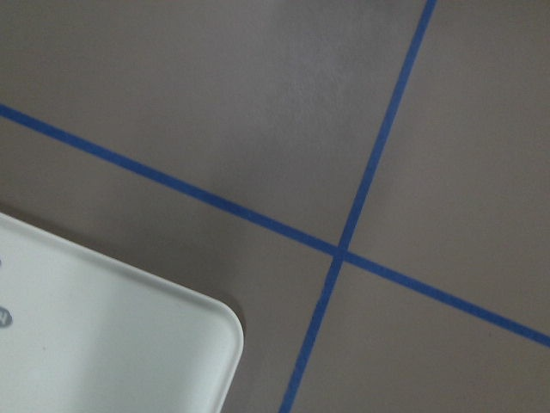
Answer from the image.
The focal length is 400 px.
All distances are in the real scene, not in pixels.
**How far is the spot at pixel (299, 146) located from the spot at pixel (413, 33)?**
In the real scene, the spot at pixel (299, 146) and the spot at pixel (413, 33) are separated by 17.0 centimeters, point to point.

**Checking: how far is the spot at pixel (210, 149) from my camera right now?**
The estimated depth of the spot at pixel (210, 149) from the camera is 37.3 centimeters.

**From where the camera is, is the spot at pixel (413, 33) the more distant one compared to the spot at pixel (217, 384)? Write 1 for yes and 0 for no.**
1

**depth of the spot at pixel (128, 317)**
Relative to the camera, the spot at pixel (128, 317) sits at a depth of 34.3 centimeters.

